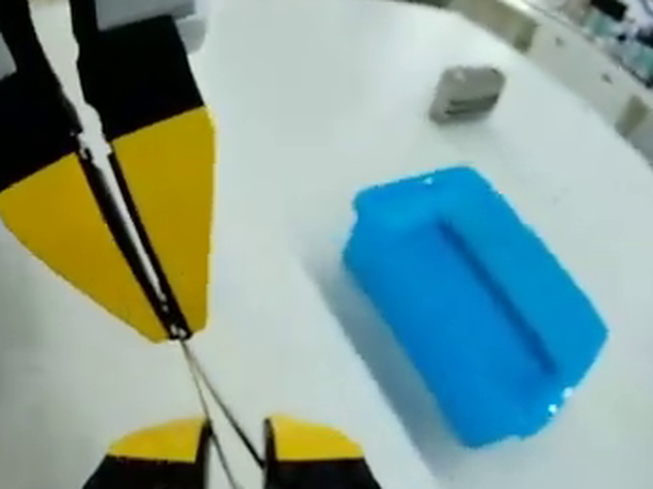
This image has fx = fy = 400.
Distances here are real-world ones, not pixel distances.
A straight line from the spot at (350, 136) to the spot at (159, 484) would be 35 cm long.
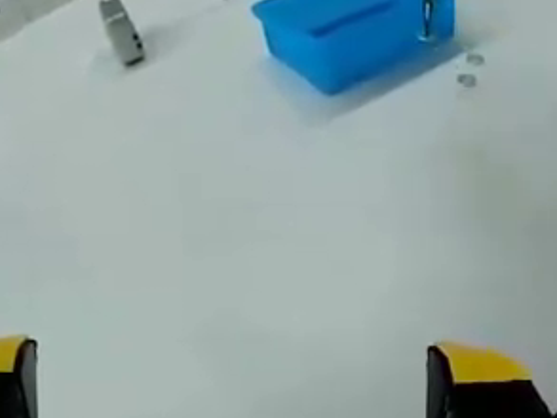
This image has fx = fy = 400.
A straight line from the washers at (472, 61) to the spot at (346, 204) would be 19 cm long.
